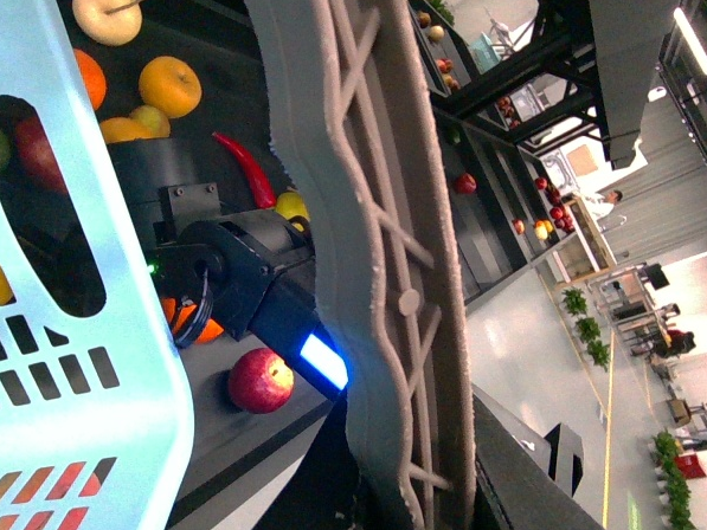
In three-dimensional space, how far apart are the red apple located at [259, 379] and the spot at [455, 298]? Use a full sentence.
The red apple located at [259, 379] and the spot at [455, 298] are 517 millimeters apart.
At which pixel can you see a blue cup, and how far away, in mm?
I can't spot any blue cup.
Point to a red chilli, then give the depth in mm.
[256, 179], 755 millimeters
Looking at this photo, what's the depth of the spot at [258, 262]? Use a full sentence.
The camera is separated from the spot at [258, 262] by 252 millimeters.
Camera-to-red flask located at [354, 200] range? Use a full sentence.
I don't see a red flask.
